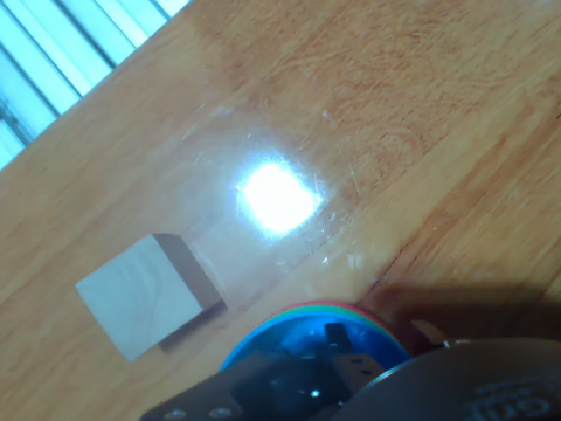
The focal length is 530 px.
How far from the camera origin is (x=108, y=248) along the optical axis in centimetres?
32.5

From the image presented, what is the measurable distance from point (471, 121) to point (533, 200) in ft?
0.192

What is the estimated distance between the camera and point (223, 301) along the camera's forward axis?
318 millimetres

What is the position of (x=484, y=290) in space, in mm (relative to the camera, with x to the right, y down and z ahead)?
(119, 47, 306)

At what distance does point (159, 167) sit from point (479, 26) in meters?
0.211

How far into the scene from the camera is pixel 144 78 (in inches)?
13.02

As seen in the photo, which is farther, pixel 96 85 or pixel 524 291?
pixel 96 85

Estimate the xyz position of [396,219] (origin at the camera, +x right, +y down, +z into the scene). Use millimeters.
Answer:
(69, 5, 313)

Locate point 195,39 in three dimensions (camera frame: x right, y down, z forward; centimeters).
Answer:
(-5.2, -10.6, 33.0)

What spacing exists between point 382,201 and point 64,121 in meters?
0.203

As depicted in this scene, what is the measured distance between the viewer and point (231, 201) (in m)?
0.322

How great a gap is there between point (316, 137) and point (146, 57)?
0.384 ft

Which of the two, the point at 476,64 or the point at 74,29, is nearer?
the point at 476,64

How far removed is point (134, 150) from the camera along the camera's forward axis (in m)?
0.328

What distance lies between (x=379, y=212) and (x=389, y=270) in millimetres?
35

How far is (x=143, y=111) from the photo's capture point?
0.329 metres

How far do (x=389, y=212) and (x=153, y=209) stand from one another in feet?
0.470

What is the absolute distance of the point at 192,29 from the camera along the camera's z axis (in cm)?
33.0

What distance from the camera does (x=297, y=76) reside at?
0.323m

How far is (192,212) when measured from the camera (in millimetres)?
323
